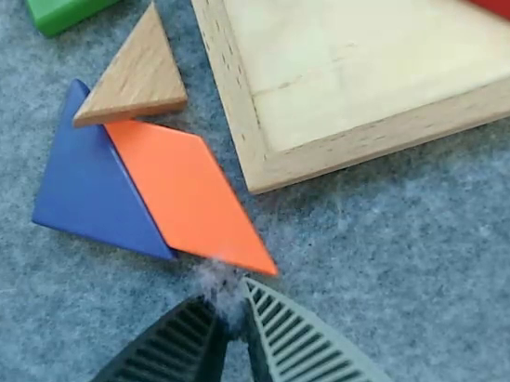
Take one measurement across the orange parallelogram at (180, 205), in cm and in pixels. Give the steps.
True size: about 2.5 cm
Edge pixels: (154, 220), (226, 179)
Size in the image = sqrt((226 - 154)^2 + (220 - 179)^2) = 83 px
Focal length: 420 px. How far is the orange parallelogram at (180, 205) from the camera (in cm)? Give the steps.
Depth = focal length * true size / size in the image = 420 * 2.5 / 83 = 12.7 cm
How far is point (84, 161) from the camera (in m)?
0.130
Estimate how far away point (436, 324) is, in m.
0.128
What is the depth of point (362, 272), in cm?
13.0
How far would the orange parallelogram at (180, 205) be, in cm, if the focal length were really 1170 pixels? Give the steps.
Depth = focal length * true size / size in the image = 1170 * 2.5 / 83 = 35.2 cm
